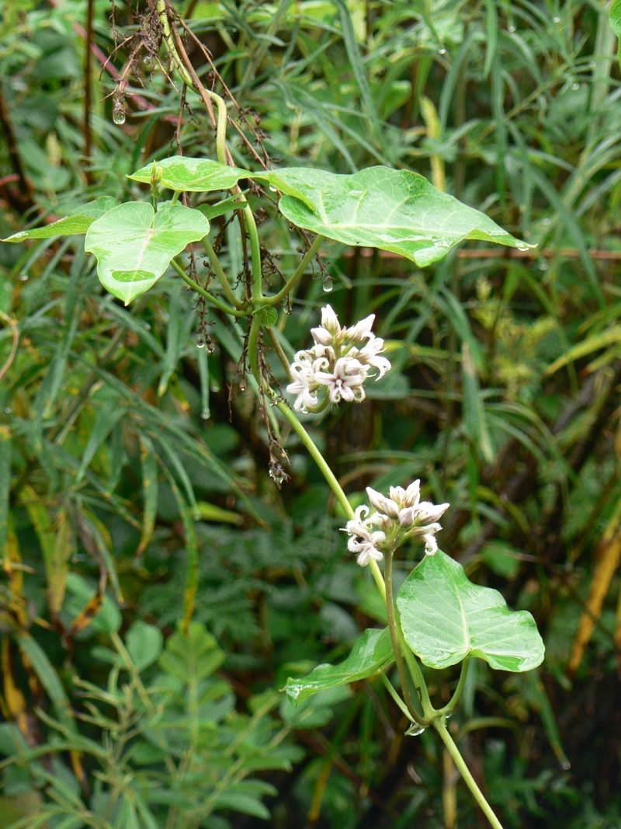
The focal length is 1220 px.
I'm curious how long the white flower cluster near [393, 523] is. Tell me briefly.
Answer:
About 3.8 cm, I think.
